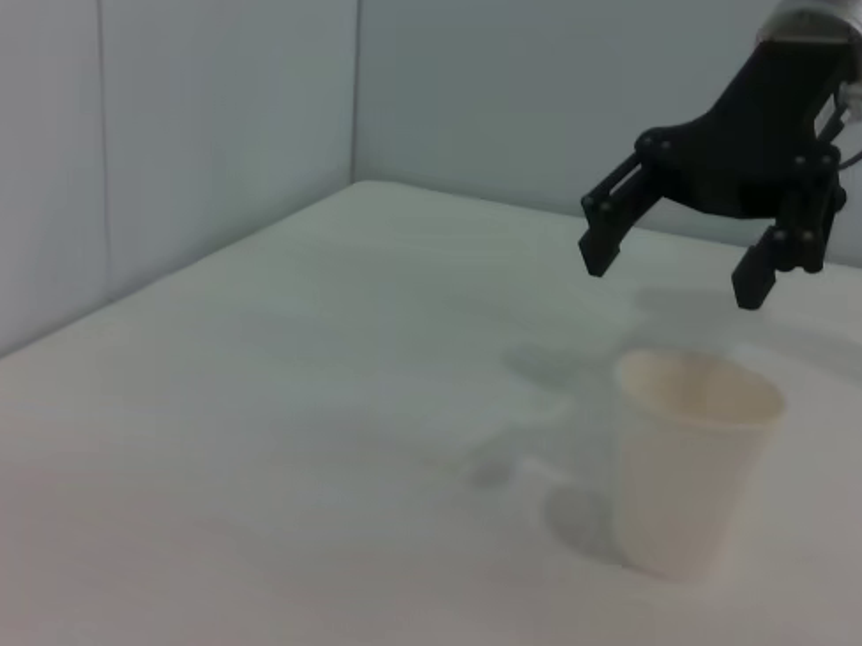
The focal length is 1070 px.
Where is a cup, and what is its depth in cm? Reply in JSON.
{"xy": [691, 463], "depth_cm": 43.9}
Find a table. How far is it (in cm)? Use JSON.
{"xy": [186, 502], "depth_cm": 48.6}
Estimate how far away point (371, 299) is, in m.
0.732
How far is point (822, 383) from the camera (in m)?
0.658
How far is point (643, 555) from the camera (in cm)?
46.9
